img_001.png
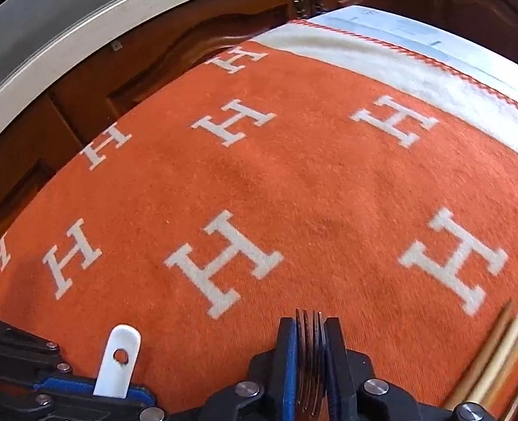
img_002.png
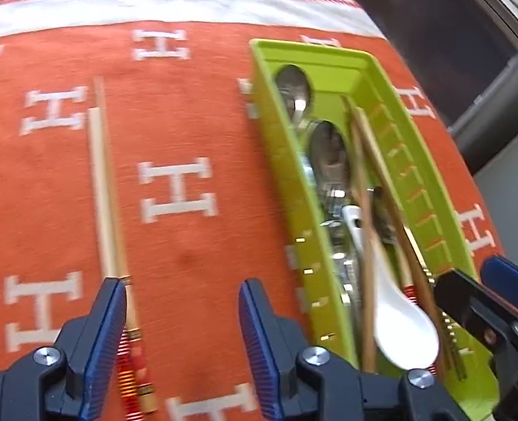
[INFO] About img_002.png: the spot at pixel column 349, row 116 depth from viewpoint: 29.6 centimeters.
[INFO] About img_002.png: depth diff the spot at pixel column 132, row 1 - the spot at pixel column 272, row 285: 9.2 centimeters.
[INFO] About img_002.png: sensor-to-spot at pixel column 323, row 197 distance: 24.3 centimeters.
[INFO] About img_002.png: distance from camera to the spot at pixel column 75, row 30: 27.1 centimeters.
